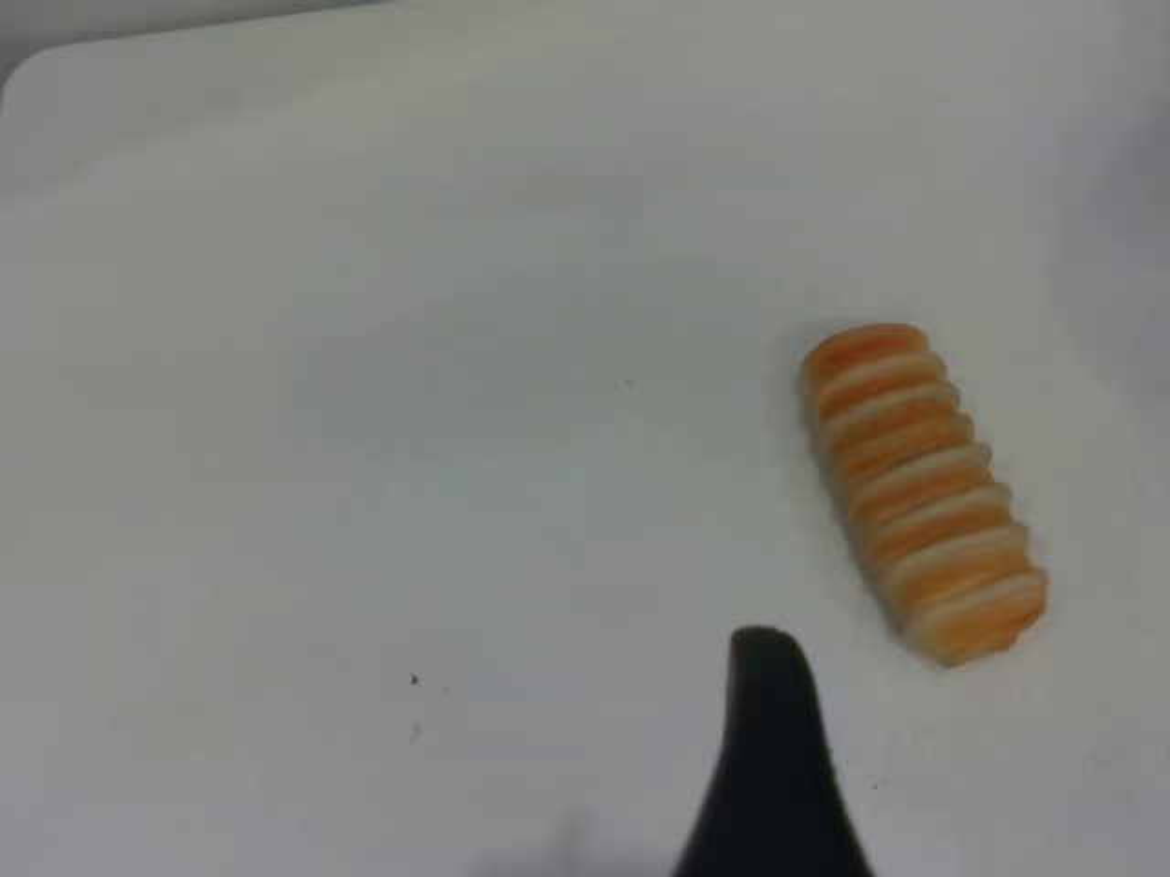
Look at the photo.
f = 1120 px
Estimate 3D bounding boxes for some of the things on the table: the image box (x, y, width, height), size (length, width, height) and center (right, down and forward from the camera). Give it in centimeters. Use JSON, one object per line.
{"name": "orange ridged bread", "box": [803, 323, 245, 344], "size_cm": [14.3, 6.0, 4.2], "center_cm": [13.7, 2.3, 47.0]}

